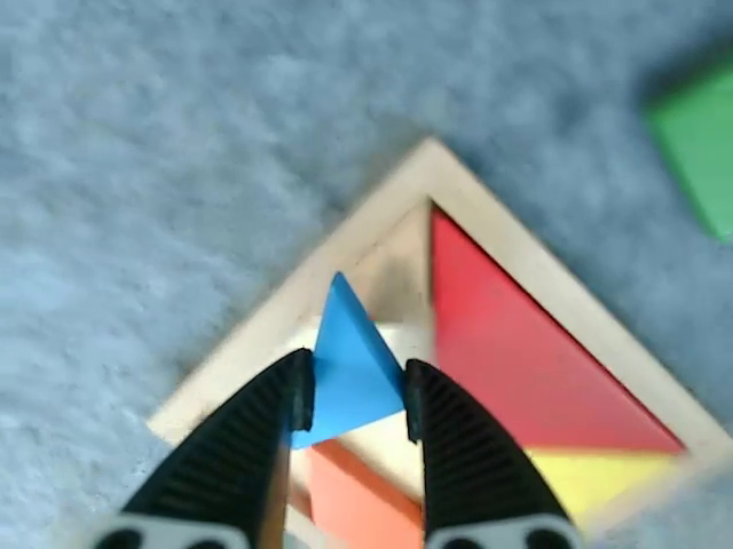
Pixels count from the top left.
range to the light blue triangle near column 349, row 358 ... 11.7 cm
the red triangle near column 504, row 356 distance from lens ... 13.5 cm
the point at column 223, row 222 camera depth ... 13.7 cm
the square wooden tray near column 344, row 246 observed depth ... 12.9 cm
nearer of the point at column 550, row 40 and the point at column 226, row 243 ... The point at column 550, row 40
